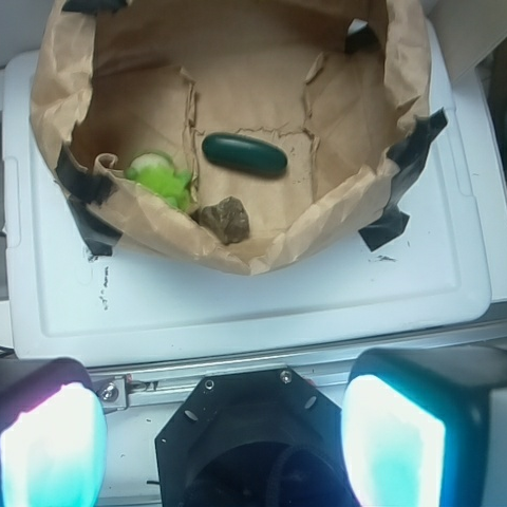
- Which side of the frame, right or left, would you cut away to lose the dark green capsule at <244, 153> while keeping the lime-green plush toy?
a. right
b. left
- a
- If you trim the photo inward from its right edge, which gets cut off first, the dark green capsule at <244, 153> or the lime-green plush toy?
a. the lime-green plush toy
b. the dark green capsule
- b
